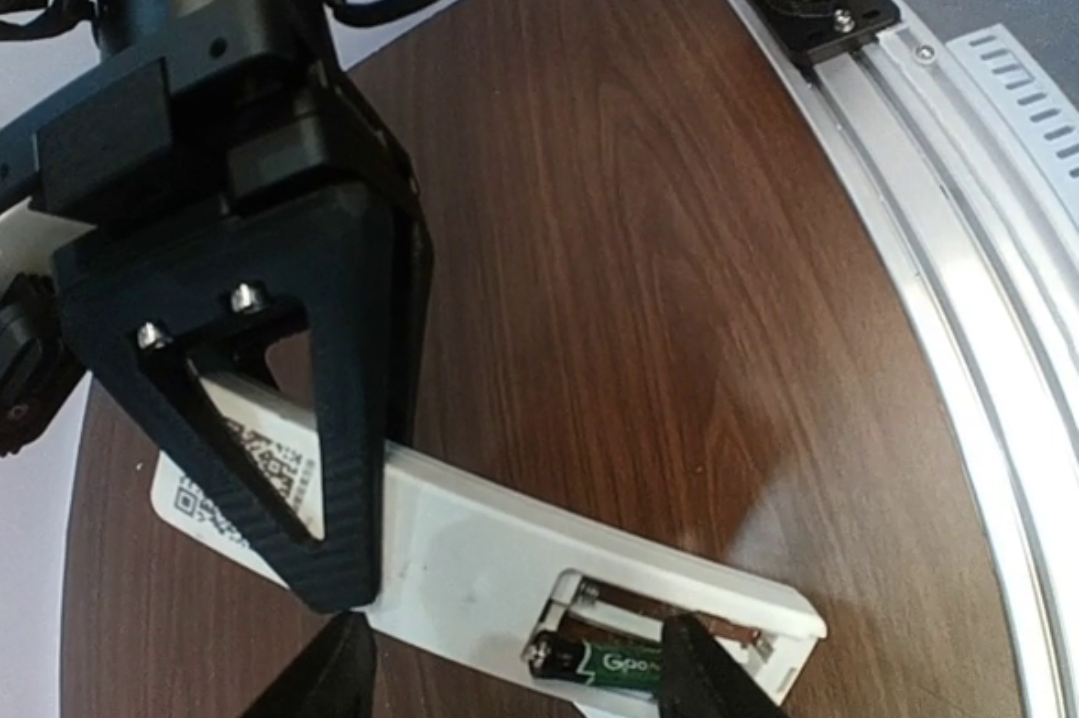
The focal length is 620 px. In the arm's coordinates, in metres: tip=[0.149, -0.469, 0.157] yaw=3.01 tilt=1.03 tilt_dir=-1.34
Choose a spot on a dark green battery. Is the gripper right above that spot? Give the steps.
Dark green battery: at (625, 667)
Spot straight below the gripper: (573, 642)
Error right in the image ≈ 0.008 m
Error up in the image ≈ -0.006 m
Image right, in the arm's axes = (cos(yaw), sin(yaw)) = (cos(3.01), sin(3.01)) = (-0.991, 0.131)
Image up, in the arm's axes = (-sin(yaw), cos(yaw)) = (-0.131, -0.991)
Move = error right × image right + error up × image up = 0.008 × (-0.991, 0.131) + (-0.006) × (-0.131, -0.991) = (-0.007, 0.007) m
Target = tip + move = (0.149, -0.469) + (-0.007, 0.007) = (0.142, -0.462) m
Distance to move = √((-0.007)² + 0.007²) = 0.010 m
Lined up (within 0.02 m)? 0.010 < 0.02, so yes
